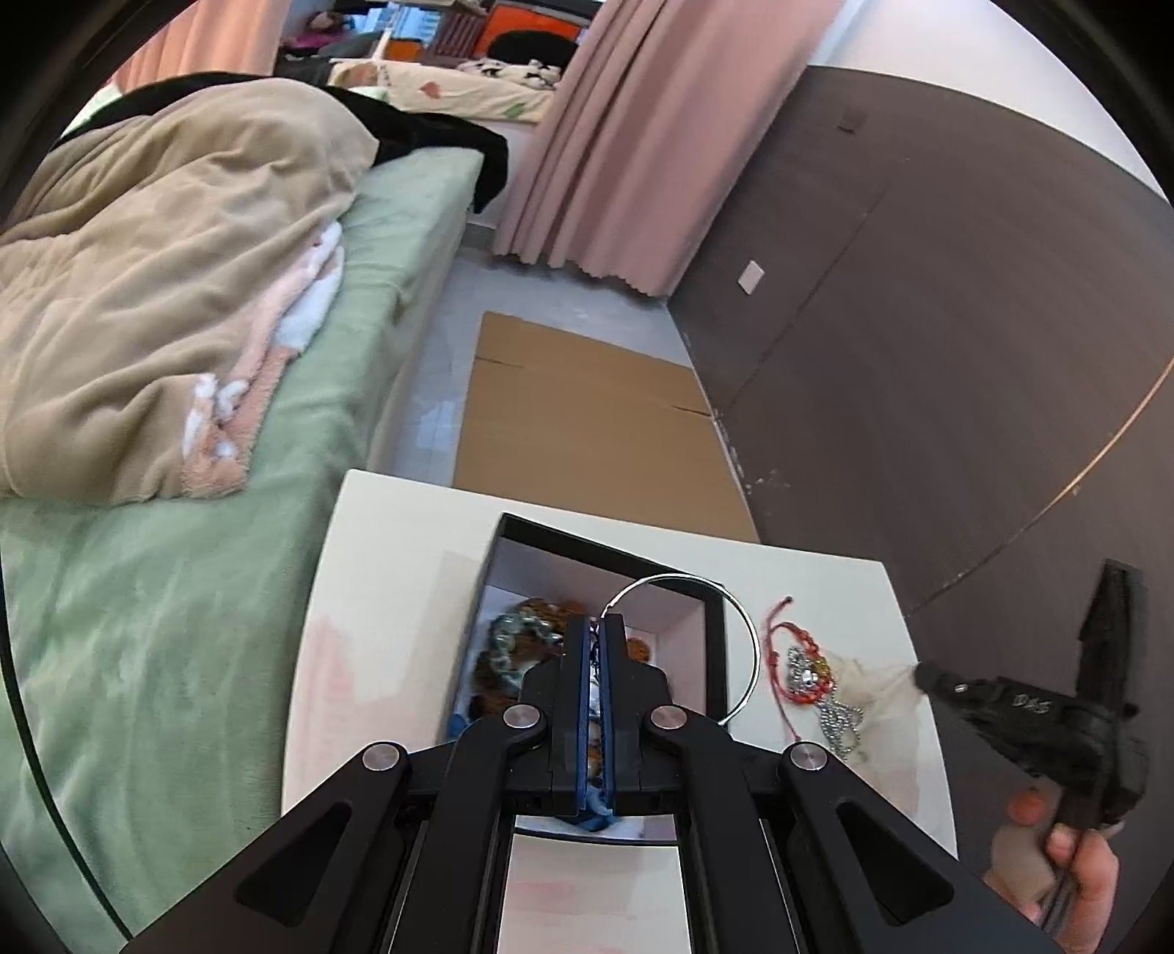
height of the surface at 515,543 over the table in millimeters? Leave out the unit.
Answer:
44
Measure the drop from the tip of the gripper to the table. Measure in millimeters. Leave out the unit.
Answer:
81
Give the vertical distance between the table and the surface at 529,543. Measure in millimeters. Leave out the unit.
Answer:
46
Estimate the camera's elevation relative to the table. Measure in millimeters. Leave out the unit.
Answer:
196
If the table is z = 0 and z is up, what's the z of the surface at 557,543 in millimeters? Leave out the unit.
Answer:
49
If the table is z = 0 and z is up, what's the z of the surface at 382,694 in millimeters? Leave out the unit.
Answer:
0
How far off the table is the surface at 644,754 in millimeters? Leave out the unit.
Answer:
123
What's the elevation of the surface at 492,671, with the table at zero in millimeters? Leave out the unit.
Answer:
31
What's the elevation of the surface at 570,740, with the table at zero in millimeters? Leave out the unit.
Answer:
116
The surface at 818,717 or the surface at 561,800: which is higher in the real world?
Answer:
surface at 561,800
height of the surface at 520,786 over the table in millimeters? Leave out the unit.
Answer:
119
